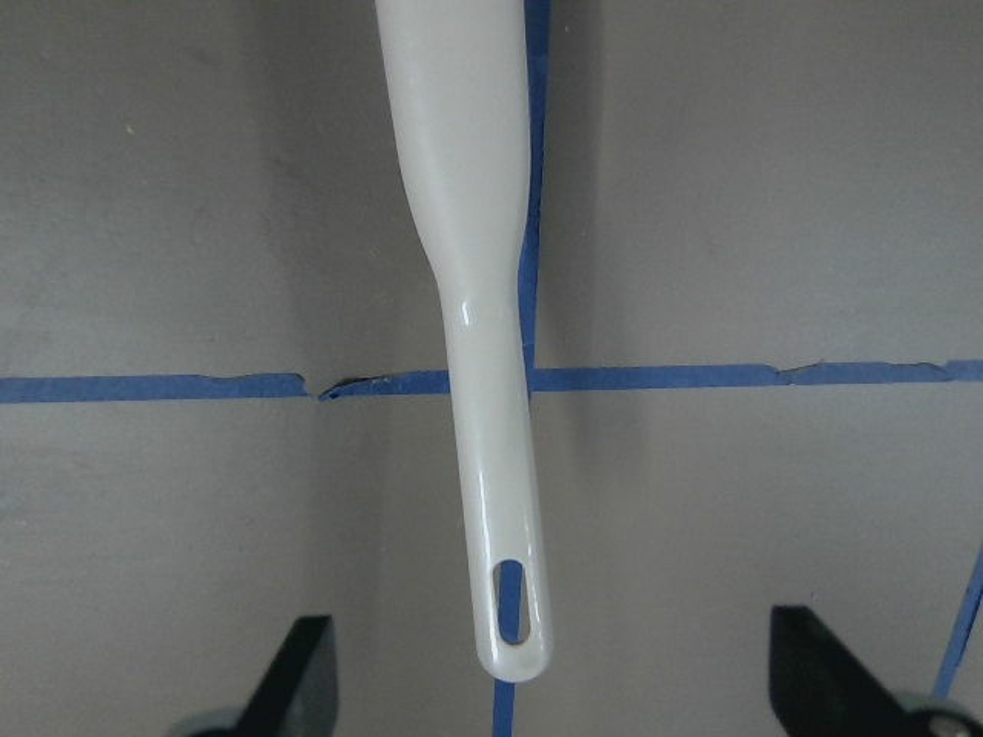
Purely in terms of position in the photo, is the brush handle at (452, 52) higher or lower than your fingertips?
Higher
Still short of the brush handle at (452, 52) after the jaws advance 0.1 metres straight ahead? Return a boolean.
False
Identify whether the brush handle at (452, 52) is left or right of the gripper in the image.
left
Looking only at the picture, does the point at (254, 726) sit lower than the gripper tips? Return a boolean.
True
